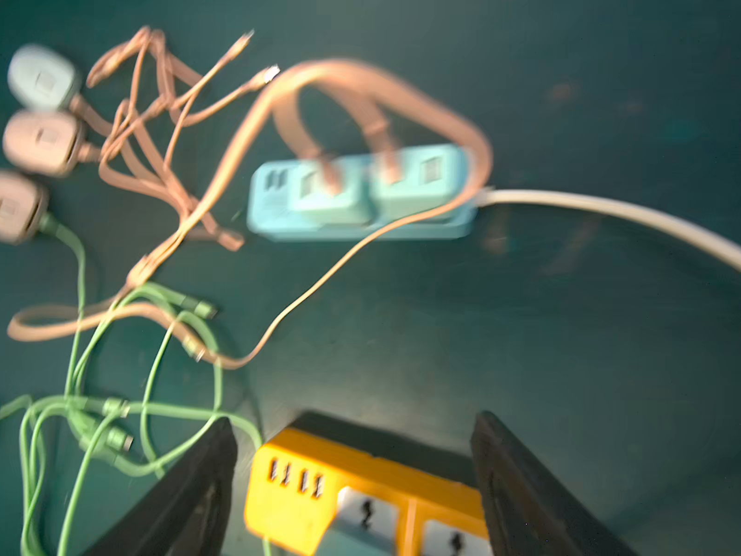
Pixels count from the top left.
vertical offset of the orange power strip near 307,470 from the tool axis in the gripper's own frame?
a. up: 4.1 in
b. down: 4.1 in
b.
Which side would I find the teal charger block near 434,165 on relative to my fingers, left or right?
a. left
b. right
b.
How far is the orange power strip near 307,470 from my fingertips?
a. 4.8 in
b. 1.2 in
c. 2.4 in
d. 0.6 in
a.
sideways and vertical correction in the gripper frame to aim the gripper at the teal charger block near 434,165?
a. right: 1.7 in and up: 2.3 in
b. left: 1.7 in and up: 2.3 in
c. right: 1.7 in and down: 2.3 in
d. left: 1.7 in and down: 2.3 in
a.
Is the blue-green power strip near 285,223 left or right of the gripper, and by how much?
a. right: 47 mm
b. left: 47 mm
b.
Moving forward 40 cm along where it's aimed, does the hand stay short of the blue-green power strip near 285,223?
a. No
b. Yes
a.
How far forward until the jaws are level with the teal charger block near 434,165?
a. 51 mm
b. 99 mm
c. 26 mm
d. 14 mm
b.
